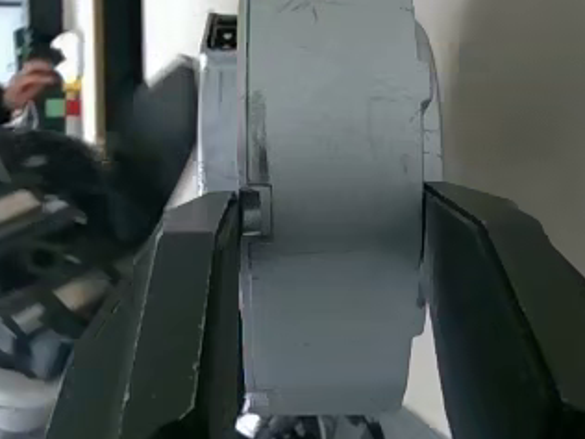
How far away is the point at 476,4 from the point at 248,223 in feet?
0.335

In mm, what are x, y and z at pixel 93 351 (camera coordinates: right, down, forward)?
(-18, 12, 68)

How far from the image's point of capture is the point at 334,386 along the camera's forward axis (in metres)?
0.113

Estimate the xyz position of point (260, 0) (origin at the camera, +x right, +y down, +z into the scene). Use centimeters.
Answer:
(-0.5, -3.2, 10.4)

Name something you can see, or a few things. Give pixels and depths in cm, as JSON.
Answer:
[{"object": "housing", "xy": [326, 150], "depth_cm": 9.5}]

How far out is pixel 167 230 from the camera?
0.084 metres

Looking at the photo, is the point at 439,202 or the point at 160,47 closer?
the point at 439,202

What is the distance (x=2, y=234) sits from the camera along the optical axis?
0.196m

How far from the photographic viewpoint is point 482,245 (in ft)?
0.260

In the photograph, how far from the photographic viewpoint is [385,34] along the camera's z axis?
0.101 meters

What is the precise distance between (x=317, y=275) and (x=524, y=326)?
36mm

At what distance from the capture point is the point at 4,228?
196 mm

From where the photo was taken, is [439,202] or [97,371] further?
[439,202]

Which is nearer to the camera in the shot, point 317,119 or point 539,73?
point 317,119

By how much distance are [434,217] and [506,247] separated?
17 mm

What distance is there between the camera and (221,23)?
4.65 inches

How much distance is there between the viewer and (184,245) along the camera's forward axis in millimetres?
80

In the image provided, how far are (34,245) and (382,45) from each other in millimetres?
137
